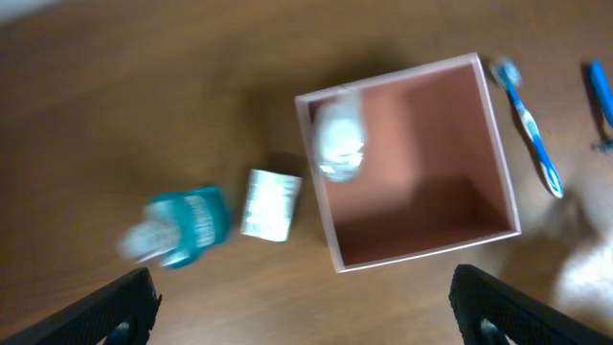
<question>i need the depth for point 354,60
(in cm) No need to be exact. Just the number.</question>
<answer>42</answer>
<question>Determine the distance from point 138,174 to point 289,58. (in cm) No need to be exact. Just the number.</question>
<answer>27</answer>
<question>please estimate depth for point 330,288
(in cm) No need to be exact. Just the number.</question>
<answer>43</answer>
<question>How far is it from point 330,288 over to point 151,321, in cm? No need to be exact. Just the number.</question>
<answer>36</answer>
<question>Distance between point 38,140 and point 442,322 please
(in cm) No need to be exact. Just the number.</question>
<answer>63</answer>
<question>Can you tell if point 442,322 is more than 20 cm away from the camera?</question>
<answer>Yes.</answer>
